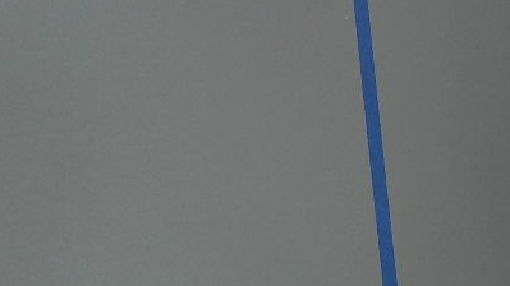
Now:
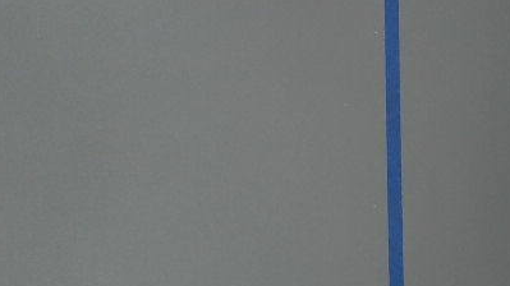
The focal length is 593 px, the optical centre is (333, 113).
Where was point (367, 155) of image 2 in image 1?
[339, 132]
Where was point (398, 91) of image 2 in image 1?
[371, 71]
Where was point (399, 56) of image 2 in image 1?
[373, 38]
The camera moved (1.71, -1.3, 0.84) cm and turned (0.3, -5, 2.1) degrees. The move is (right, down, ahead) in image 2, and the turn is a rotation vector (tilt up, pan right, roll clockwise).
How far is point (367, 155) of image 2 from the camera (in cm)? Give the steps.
Match in image 1: (339, 132)
Lens distortion: small
Without the rotation = (339, 132) rotated by (-0.3, 5, -2.1) degrees = (392, 134)
Parallax in x = 392 - 367 = 25 px
Pixels from centre = 392 - 333 = 59 px
Depth = (focal length * move right - pixels from centre * move ahead) / parallax = (593 * 1.71 - 59 * 0.84) / 25 = (1014.03 - 49.56) / 25 = 964.47 / 25 = 38.6 cm
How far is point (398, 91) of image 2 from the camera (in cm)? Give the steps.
Match in image 1: (371, 71)
Lens distortion: small
Without the rotation = (371, 71) rotated by (-0.3, 5, -2.1) degrees = (422, 71)
Parallax in x = 422 - 398 = 24 px
Pixels from centre = 422 - 333 = 89 px
Depth = (focal length * move right - pixels from centre * move ahead) / parallax = (593 * 1.71 - 89 * 0.84) / 24 = (1014.03 - 74.76) / 24 = 939.27 / 24 = 39.1 cm
